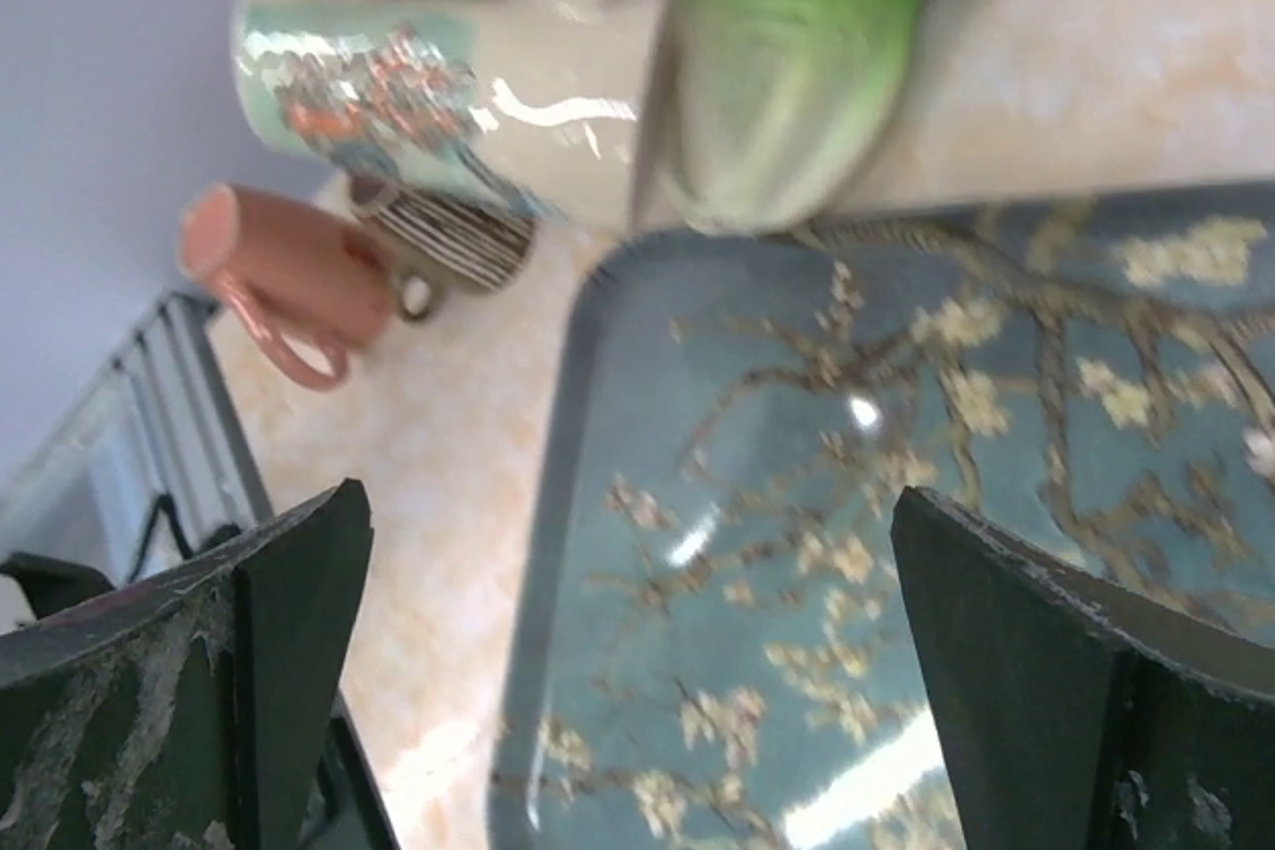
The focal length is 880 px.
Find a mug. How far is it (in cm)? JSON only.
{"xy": [460, 94], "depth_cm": 27.4}
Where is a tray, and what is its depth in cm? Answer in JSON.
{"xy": [1190, 375], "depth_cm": 30.1}
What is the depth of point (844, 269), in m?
0.378
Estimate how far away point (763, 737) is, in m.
0.345
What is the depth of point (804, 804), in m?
0.330
